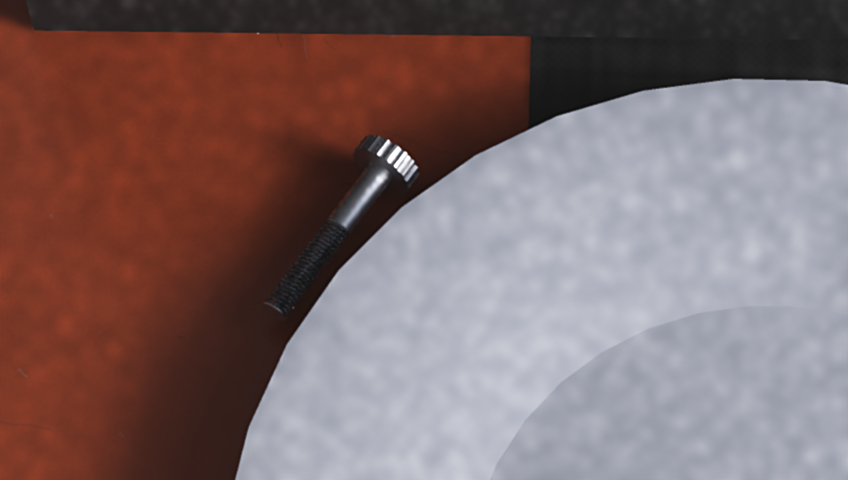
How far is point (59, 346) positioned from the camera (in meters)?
0.581

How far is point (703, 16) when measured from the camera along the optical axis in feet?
1.975

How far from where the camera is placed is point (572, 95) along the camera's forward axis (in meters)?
0.605

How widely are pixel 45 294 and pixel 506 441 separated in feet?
0.339

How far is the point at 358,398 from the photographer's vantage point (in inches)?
22.07

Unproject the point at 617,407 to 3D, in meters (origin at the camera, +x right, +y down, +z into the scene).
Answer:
(0.040, 0.034, 0.568)

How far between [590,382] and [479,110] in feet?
0.230

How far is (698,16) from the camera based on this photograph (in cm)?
60.2

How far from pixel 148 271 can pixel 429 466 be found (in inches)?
3.03

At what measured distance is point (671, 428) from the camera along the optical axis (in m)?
0.566

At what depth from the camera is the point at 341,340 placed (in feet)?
1.851

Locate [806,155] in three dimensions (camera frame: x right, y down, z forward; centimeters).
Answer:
(8.0, -1.8, 58.3)

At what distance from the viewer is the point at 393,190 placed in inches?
23.39

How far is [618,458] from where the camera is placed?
0.563 meters

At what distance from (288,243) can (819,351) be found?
11.4cm

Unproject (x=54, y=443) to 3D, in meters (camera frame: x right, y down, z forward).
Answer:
(-0.076, 0.042, 0.571)

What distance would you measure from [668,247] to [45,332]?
13.2 centimetres

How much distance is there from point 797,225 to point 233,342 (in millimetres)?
120
